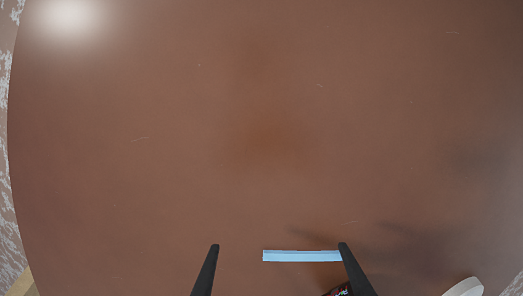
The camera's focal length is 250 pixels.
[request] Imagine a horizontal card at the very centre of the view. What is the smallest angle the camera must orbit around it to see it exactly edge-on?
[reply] roughly 70°
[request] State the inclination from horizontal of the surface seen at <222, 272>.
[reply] roughly 0°
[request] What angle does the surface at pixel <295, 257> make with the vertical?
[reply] roughly 89°
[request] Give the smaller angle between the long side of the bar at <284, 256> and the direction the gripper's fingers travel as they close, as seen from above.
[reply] roughly 5°
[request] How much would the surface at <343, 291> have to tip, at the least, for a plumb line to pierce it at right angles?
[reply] roughly 63°
